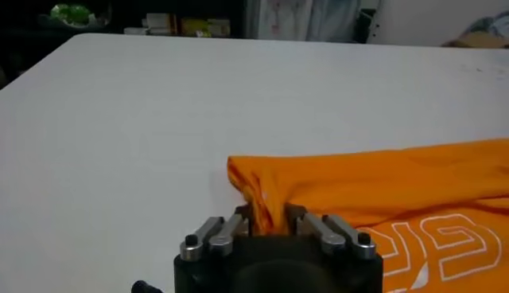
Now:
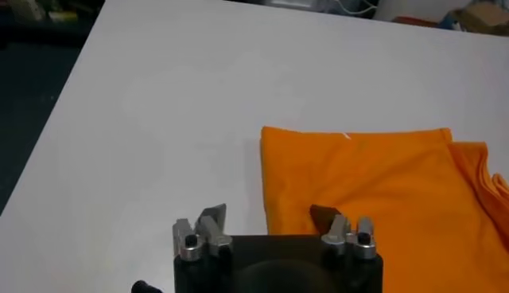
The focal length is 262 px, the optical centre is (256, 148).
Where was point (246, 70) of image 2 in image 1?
[168, 74]
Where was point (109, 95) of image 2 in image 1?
[25, 96]
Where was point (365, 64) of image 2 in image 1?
[298, 64]
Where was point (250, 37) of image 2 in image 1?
[187, 50]
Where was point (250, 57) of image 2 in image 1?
[177, 65]
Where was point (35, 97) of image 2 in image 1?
hidden
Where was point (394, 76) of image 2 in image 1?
[326, 71]
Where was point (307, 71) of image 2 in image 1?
[231, 72]
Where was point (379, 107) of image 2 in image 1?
[298, 96]
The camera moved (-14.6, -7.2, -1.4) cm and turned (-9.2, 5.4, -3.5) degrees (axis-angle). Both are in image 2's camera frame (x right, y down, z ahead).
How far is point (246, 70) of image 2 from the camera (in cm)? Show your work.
In image 1: (168, 74)
Lens distortion: small
With the camera's turn undone = (168, 74) rotated by (9.2, -5.4, 3.5) degrees = (139, 15)
Shift in x = 139 - 246 = -107 px
Pixels from centre = 139 - 256 = -117 px
Depth = (focal length * move right - pixels from centre * move ahead) / shift = (262 * (-14.6) - (-117) * (-1.4)) / (-107) = (-3825.2 - 163.8) / (-107) = -3989 / (-107) = 37.3 cm
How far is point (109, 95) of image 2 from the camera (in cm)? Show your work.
In image 1: (25, 96)
Lens distortion: small
With the camera's turn undone = (25, 96) rotated by (9.2, -5.4, 3.5) degrees = (-32, 25)
Shift in x = -32 - 109 = -141 px
Pixels from centre = -32 - 256 = -288 px
Depth = (focal length * move right - pixels from centre * move ahead) / shift = (262 * (-14.6) - (-288) * (-1.4)) / (-141) = (-3825.2 - 403.2) / (-141) = -4228.4 / (-141) = 30.0 cm
